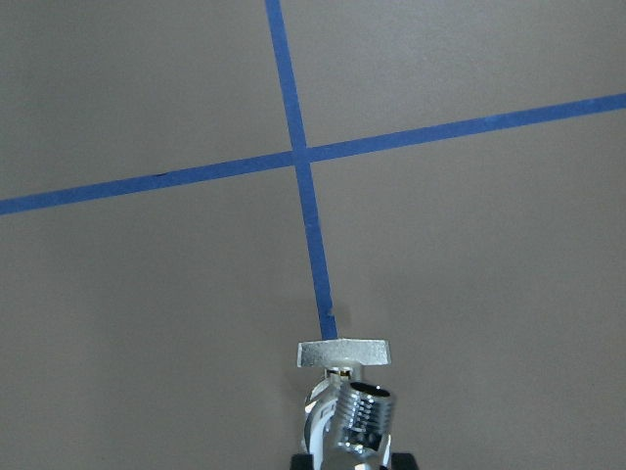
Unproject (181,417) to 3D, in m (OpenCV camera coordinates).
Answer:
(-0.083, 0.115, 0.282)

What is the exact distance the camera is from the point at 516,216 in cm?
28.6

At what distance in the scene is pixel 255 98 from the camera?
30.1 centimetres

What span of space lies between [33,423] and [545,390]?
12.63 inches

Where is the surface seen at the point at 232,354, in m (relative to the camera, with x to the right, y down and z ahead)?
(-0.051, 0.077, 0.285)

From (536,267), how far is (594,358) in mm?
64

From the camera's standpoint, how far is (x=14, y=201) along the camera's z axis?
0.30m

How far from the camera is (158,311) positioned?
290 millimetres

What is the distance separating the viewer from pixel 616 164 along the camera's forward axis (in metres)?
0.29

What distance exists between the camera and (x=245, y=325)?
28.6 centimetres

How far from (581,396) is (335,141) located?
0.22m

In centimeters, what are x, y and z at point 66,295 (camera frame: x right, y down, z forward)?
(-16.1, 4.0, 29.3)

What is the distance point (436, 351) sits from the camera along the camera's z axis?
28.0cm

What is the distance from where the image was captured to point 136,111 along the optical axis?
0.996ft

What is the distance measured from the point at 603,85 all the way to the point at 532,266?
0.420 ft

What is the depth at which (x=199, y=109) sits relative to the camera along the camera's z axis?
11.88 inches

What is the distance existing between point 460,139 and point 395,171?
0.154 ft

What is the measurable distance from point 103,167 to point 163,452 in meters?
0.19
